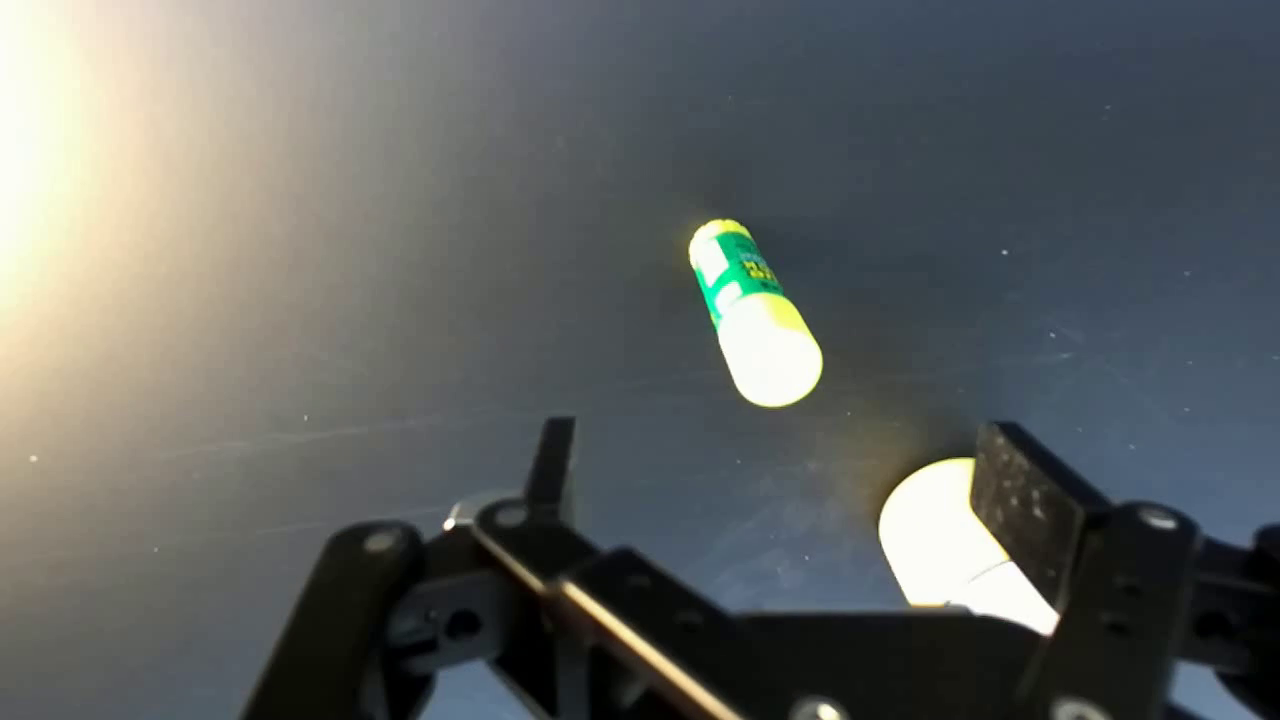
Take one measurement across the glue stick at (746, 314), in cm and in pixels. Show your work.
Physical span ≈ 2.9 cm
Endpoints: (714, 327), (787, 298)
Span in the image = √((787 − 714)² + (327 − 298)²) = 79 px
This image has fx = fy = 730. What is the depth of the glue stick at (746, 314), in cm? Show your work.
Distance = focal length × physical span ÷ span in the image = 730 × 2.9 ÷ 79 = 26.8 cm
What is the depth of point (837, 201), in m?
0.347
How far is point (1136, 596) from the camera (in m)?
0.090
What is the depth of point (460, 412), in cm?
38.7
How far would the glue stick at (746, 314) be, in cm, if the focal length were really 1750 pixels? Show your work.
Distance = focal length × physical span ÷ span in the image = 1750 × 2.9 ÷ 79 = 64.2 cm
